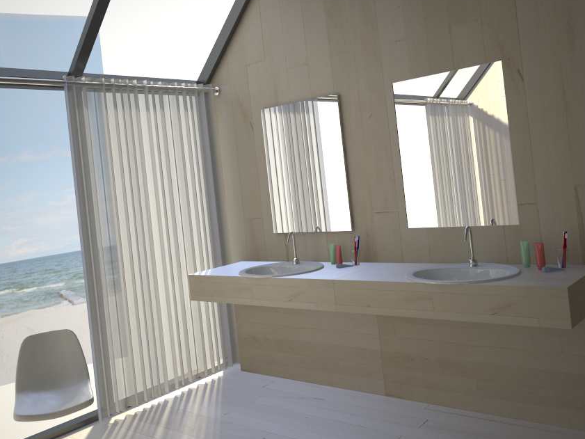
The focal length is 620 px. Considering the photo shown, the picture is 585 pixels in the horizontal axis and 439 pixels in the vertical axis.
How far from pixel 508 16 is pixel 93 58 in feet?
40.6

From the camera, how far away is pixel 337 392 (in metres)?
3.91

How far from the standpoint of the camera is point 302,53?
4005 mm

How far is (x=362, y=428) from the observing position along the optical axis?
11.0 feet

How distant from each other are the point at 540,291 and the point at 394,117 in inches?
54.2

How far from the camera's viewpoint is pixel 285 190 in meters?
4.21

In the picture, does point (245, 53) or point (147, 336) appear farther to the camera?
point (245, 53)

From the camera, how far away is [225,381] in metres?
4.33

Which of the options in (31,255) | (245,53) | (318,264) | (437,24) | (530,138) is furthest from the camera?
(31,255)

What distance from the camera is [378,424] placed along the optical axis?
3371 millimetres

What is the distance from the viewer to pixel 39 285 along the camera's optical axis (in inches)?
523

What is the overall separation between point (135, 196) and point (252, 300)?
1.02 m

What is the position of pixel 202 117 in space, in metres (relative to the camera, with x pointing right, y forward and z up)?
(-0.65, 4.43, 0.75)

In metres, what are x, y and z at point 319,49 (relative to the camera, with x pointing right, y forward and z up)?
(0.18, 3.91, 1.10)

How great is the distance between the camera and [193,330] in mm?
4282

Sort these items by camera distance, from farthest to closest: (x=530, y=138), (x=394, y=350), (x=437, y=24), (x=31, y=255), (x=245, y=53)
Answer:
1. (x=31, y=255)
2. (x=245, y=53)
3. (x=394, y=350)
4. (x=437, y=24)
5. (x=530, y=138)

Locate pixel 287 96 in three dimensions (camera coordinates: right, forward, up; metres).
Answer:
(-0.03, 4.13, 0.84)

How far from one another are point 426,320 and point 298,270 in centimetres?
89

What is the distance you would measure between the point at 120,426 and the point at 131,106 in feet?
6.51

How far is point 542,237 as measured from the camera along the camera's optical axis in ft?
10.5

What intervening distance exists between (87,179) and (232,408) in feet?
5.41

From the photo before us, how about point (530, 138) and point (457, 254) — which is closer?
point (530, 138)
